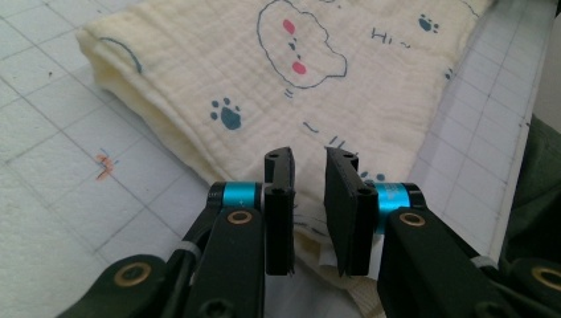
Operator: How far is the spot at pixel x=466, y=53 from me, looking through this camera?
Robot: 199 mm
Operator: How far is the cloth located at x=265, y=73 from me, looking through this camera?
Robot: 139 mm
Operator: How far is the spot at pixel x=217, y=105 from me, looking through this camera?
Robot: 115 mm
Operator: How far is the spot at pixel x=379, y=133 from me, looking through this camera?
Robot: 141 mm
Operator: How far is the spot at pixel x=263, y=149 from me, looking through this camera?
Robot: 108 mm
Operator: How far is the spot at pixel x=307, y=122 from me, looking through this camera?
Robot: 134 mm
